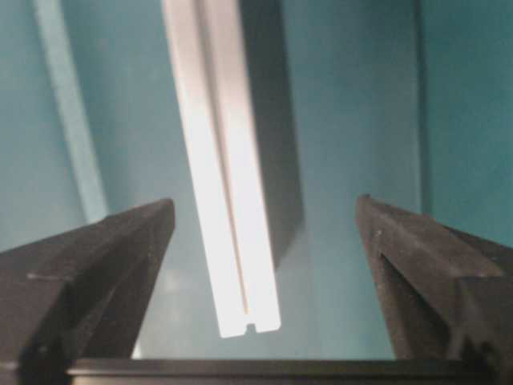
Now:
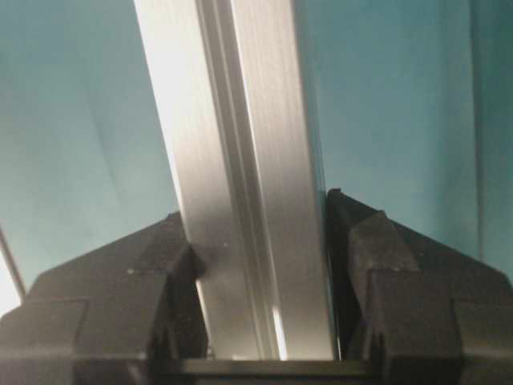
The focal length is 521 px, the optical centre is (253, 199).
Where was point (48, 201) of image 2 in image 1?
out of view
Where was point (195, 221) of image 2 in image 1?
moved
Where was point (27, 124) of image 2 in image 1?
out of view
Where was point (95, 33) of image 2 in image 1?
out of view
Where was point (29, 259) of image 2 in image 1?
out of view
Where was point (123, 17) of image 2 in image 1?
out of view
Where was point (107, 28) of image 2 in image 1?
out of view
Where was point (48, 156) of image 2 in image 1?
out of view
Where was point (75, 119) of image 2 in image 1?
out of view
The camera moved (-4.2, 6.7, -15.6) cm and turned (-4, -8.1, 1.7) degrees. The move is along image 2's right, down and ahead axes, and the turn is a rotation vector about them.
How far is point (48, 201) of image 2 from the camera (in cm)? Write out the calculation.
In image 1: out of view, so can't triangulate
Estimated depth ≈ 51.2 cm
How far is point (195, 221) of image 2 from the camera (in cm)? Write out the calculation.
In image 1: it moved, so can't triangulate
Estimated depth ≈ 11.3 cm
